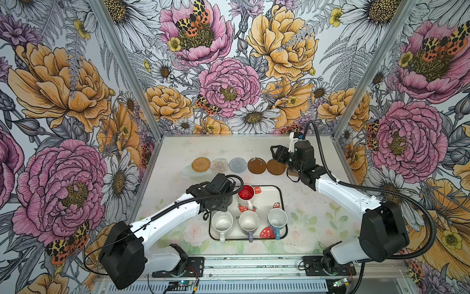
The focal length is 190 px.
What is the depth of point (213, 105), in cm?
111.3
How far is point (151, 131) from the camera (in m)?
1.198
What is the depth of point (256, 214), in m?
0.805
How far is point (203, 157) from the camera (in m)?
1.121
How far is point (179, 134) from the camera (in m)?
1.301
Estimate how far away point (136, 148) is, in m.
1.027
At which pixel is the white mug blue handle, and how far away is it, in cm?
(275, 215), 80.1 cm
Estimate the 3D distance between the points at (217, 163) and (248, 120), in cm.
34.9
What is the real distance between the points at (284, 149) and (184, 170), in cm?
60.8
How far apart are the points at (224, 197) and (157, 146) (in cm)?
74.5
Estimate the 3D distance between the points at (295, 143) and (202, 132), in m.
0.761
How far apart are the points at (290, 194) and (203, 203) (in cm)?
55.7
